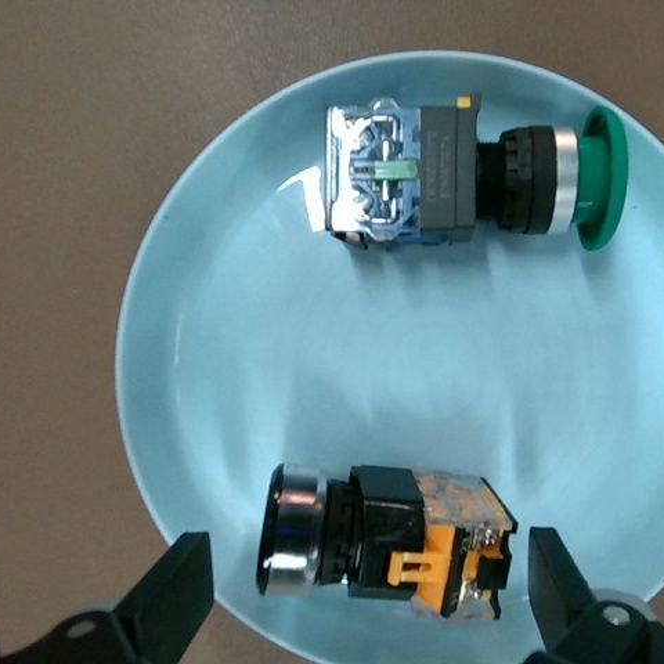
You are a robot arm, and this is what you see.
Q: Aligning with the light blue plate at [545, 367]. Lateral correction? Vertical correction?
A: right by 55 mm and up by 52 mm
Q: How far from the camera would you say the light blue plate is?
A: 172 mm
